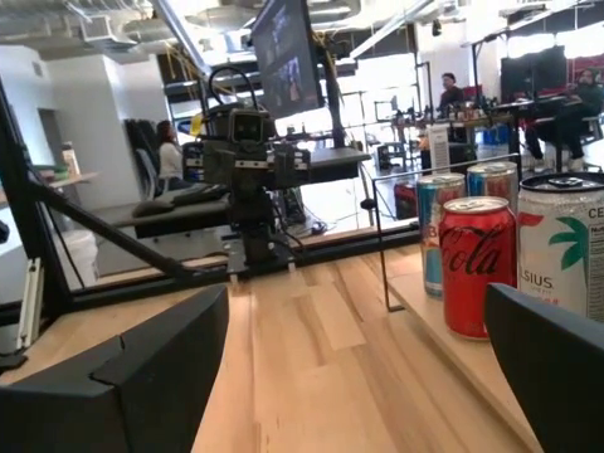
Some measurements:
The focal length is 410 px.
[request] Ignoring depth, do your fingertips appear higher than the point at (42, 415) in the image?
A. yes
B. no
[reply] A
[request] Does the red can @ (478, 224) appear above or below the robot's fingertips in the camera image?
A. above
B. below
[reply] A
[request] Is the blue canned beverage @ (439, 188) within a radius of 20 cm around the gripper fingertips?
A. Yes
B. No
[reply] B
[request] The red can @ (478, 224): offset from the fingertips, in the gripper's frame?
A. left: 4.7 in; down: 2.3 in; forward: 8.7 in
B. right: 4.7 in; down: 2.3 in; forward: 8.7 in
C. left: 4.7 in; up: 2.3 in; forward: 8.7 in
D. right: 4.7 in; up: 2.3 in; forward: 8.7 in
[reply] B
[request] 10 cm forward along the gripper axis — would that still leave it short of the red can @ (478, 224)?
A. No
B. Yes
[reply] B
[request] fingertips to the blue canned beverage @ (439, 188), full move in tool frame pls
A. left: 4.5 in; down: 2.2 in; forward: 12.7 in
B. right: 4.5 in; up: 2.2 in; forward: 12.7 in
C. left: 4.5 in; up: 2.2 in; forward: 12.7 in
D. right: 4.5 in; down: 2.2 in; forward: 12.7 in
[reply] D
